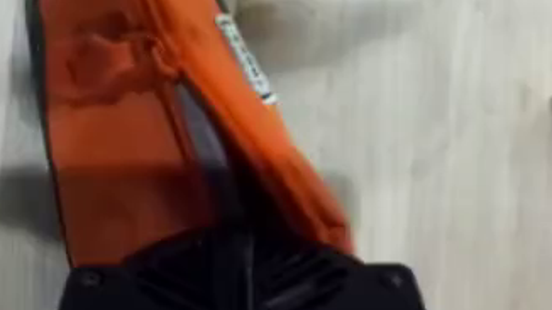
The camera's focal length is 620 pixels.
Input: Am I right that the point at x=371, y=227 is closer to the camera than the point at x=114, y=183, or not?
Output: No.
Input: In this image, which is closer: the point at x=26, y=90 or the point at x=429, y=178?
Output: The point at x=26, y=90.
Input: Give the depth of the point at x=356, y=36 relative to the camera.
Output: About 29.1 cm.
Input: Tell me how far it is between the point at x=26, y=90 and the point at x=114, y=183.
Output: About 7.8 cm.
